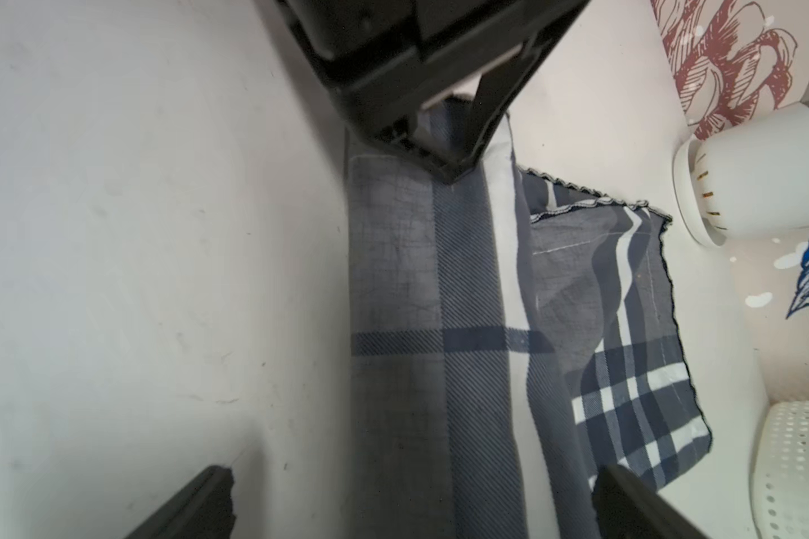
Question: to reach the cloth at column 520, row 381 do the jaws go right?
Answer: Yes

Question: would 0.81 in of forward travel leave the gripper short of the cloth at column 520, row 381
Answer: Yes

